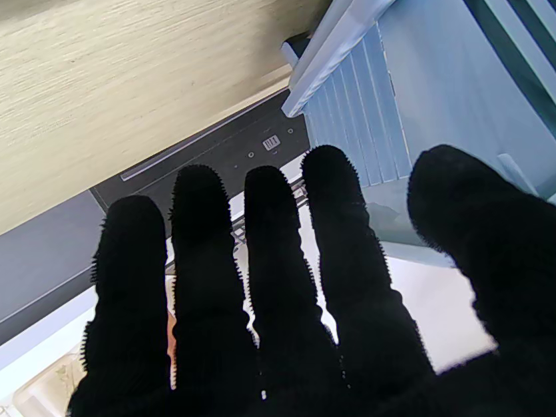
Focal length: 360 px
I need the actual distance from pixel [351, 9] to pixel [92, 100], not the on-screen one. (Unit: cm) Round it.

~19 cm

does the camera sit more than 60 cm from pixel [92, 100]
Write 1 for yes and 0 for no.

0

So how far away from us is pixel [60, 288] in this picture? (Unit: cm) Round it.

The camera is 48 cm from pixel [60, 288].

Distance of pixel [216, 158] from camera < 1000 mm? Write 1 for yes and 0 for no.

1

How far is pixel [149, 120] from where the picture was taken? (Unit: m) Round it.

Roughly 0.36 m from the viewpoint.

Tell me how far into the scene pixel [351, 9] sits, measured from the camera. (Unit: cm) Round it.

Roughly 19 cm from the viewpoint.

